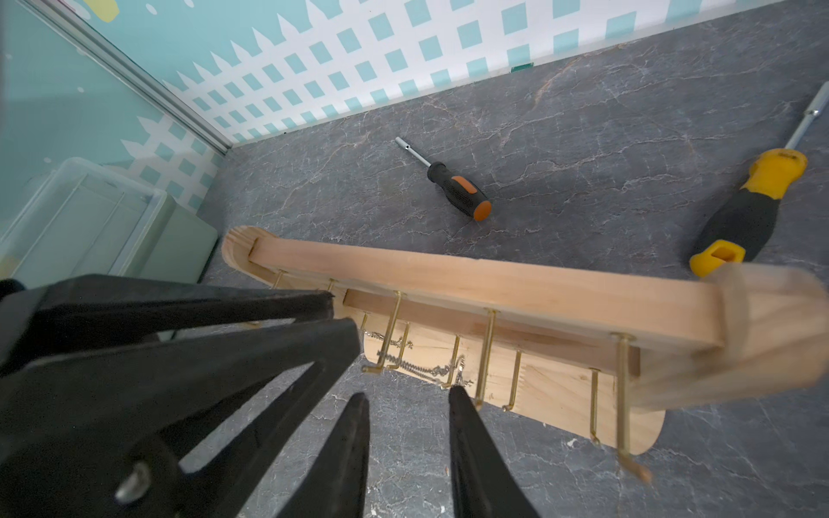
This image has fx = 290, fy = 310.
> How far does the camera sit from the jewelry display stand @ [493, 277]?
Roughly 0.107 metres
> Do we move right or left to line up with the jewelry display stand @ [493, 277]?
Right
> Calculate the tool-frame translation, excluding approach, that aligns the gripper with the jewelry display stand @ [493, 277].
Right 0.031 metres and up 0.032 metres
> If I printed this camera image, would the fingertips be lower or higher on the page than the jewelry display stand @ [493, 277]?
Lower
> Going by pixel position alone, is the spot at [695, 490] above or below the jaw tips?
Below
